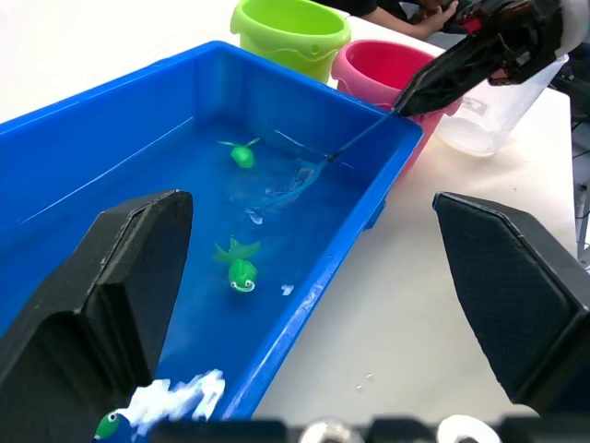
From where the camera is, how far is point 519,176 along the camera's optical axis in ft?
1.356

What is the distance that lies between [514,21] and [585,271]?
0.757ft

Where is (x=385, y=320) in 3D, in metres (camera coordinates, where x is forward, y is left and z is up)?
(0.245, -0.063, -0.069)

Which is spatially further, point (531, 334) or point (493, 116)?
point (493, 116)

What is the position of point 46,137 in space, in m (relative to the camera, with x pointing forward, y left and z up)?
(0.216, 0.147, 0.048)

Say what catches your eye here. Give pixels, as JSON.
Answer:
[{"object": "clear cup", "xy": [489, 114]}]

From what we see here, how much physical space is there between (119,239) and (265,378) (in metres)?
0.095

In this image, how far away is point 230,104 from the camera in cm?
33.7

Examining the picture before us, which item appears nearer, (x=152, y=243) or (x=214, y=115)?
(x=152, y=243)

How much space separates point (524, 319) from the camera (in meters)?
0.065

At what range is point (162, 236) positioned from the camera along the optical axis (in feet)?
0.242

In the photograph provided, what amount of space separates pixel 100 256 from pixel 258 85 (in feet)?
0.941

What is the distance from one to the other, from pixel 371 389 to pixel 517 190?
0.984 feet

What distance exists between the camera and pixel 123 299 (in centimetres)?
5.9

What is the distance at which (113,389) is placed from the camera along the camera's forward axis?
0.210 ft

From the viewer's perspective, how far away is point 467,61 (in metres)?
0.236

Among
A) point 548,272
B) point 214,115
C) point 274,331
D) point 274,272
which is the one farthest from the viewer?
point 214,115

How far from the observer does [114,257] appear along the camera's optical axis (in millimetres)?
61
